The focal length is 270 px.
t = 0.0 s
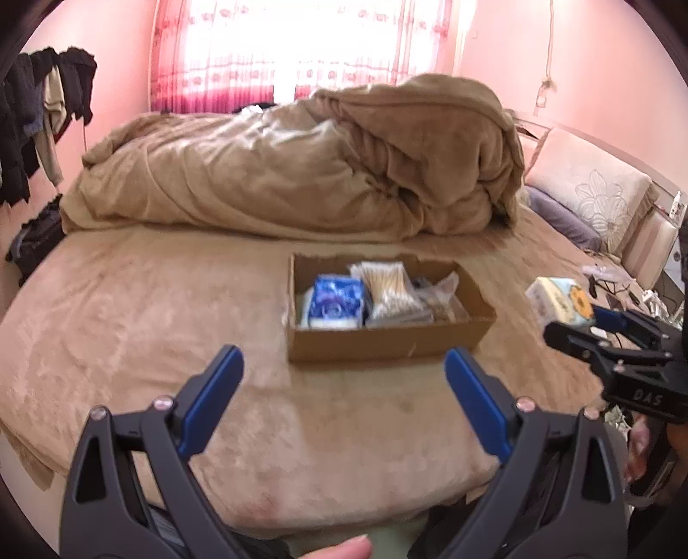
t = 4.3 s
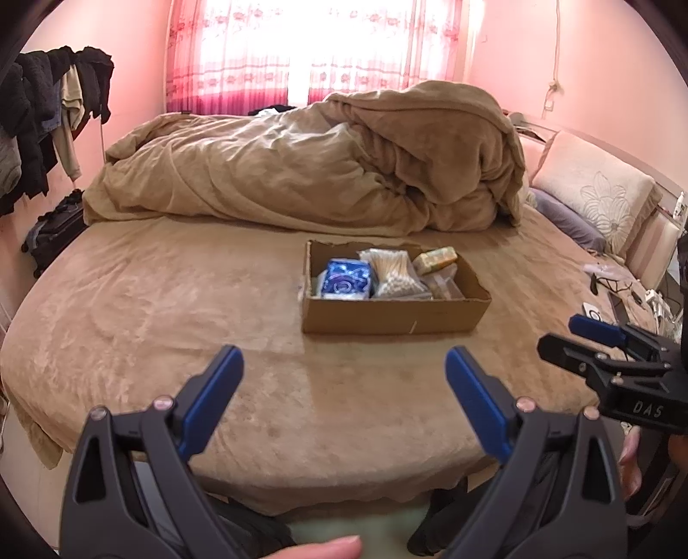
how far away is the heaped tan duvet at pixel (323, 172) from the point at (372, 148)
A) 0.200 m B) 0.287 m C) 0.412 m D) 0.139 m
D
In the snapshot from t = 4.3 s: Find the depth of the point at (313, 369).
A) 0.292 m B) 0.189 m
A
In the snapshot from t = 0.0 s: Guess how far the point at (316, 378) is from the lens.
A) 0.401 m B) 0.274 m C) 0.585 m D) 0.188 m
B
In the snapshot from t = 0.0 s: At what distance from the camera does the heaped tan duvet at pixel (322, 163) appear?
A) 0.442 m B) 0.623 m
A
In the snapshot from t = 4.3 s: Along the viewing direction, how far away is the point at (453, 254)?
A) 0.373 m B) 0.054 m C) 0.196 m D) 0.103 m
A
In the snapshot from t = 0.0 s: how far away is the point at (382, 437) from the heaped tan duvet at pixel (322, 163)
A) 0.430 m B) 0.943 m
A
